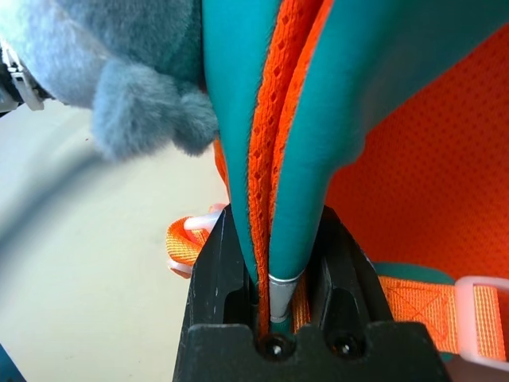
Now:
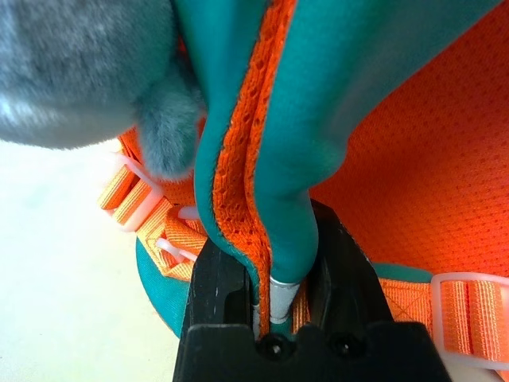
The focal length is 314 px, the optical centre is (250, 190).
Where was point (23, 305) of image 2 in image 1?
[171, 314]
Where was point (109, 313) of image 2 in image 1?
hidden
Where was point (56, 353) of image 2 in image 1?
hidden
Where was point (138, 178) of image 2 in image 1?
hidden
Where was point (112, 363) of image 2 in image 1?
hidden
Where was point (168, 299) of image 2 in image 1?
hidden
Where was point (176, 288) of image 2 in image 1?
hidden
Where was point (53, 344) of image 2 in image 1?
hidden
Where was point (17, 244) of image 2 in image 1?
[165, 268]
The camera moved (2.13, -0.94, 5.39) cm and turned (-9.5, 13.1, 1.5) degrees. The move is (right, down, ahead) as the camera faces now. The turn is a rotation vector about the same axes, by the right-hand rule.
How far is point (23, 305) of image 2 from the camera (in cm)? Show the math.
Same point in image 1: (171, 314)
Lens distortion: small
With the camera's turn undone = (171, 314) rotated by (9.5, -13.1, -1.5) degrees = (98, 268)
Shift in x = 98 - 23 = 75 px
Pixels from centre = 98 - 250 = -152 px
Depth = (focal length * move right - pixels from centre * move ahead) / shift = (314 * 2.13 - (-152) * 5.39) / 75 = (668.82 - (-819.28)) / 75 = 1488.1 / 75 = 19.8 cm
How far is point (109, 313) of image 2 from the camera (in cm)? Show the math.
Same point in image 1: hidden, so can't triangulate
Depth ~ 18.3 cm
